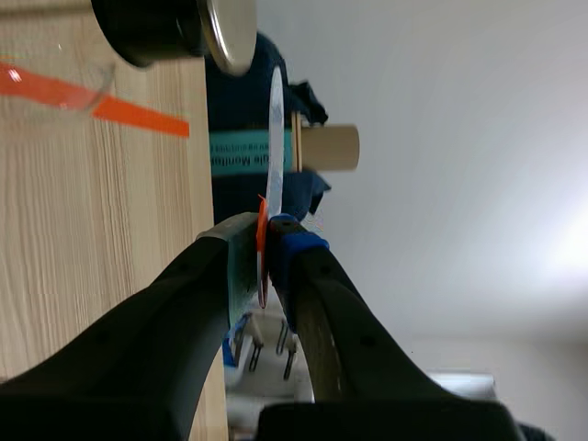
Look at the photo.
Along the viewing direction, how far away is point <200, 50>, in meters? The camera is 0.12 m from point <200, 50>.
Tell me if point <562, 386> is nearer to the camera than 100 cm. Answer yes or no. no
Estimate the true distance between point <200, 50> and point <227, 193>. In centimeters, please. Around 44 cm, point to point.
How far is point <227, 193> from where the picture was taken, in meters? Point <227, 193> sits about 0.55 m away.
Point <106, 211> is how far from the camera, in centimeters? Roughly 28 cm from the viewpoint.
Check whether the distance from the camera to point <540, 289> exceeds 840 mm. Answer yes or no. yes
